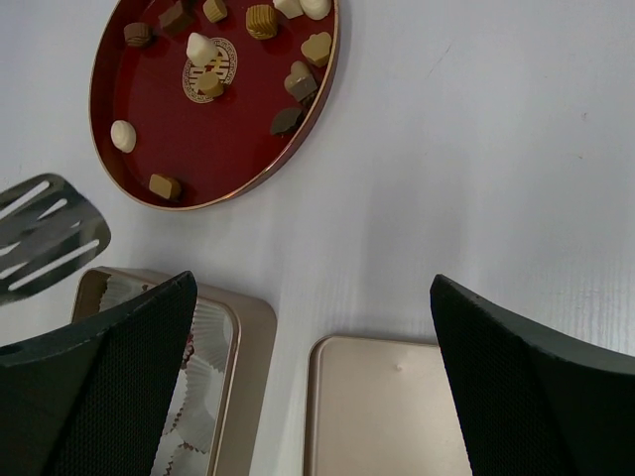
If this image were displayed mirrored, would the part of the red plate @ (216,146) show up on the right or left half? right
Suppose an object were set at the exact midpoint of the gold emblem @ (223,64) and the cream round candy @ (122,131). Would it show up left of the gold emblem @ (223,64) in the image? yes
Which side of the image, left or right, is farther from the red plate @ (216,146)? right
